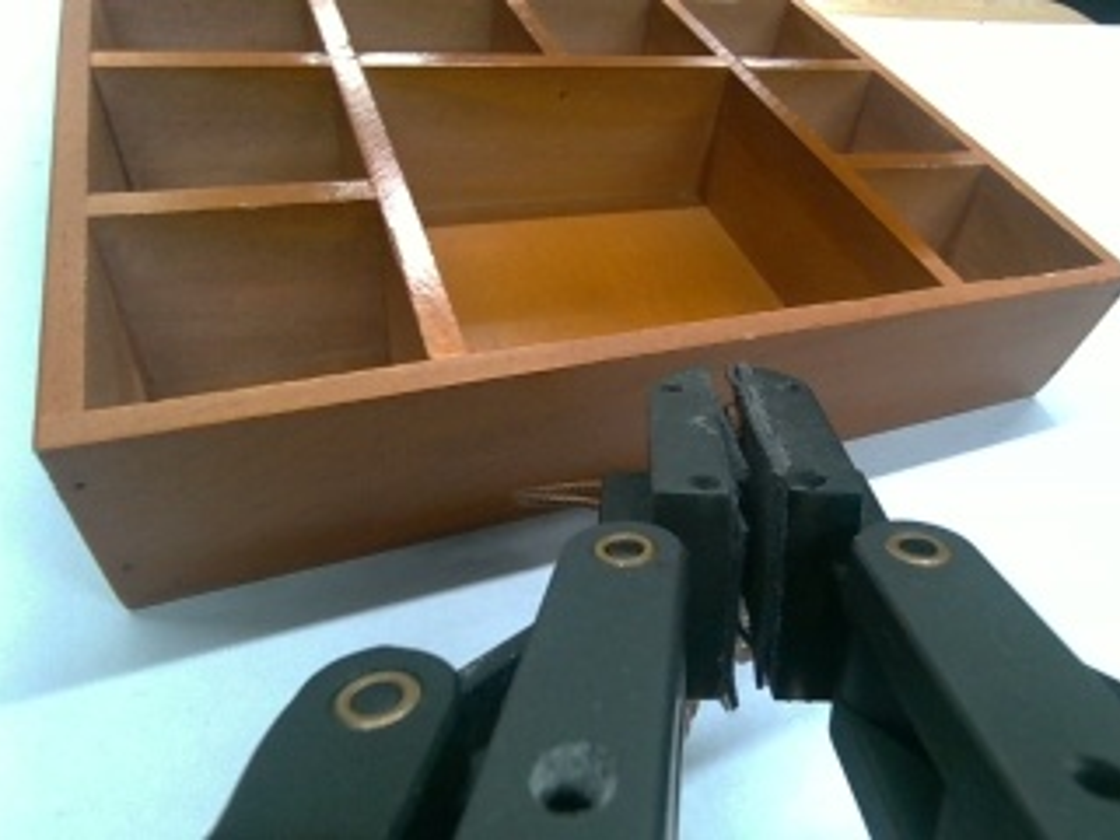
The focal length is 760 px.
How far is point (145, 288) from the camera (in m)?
0.164
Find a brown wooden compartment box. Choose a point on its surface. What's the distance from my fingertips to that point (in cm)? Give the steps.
Where the fingertips would meet: pixel (712, 433), depth ≈ 11.2 cm
Brown wooden compartment box: pixel (428, 316), depth ≈ 14.8 cm
Ahead = object depth − fingertip depth = 14.8 − 11.2 = 3.6 cm
Right of the fingertips ≈ -5.2 cm
Down from the fingertips ≈ -2.2 cm
Total distance = √(ahead² + right² + down²) = √(3.6² + (-5.2)² + (-2.2)²) = 6.7 cm
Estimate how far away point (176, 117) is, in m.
0.200
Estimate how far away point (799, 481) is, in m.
0.083
